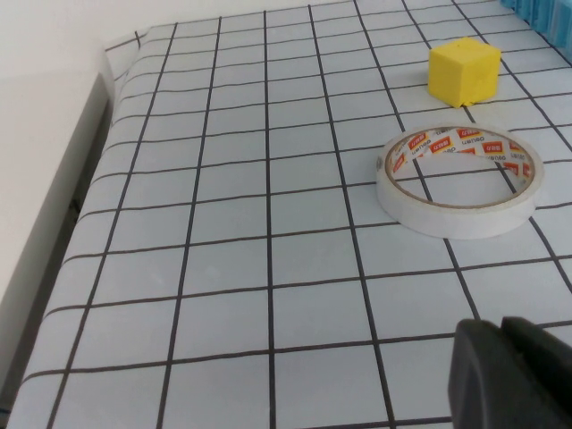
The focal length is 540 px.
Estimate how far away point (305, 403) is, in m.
0.244
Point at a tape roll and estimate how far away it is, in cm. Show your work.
Location: (443, 221)
Opposite edges: (377, 180), (542, 180)
Apparent size = 542 - 377 = 165 px
True size ≈ 9.4 cm
Depth = focal length × true size / apparent size = 540 × 9.4 / 165 = 30.8 cm
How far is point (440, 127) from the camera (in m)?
0.371
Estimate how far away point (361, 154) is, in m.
0.392
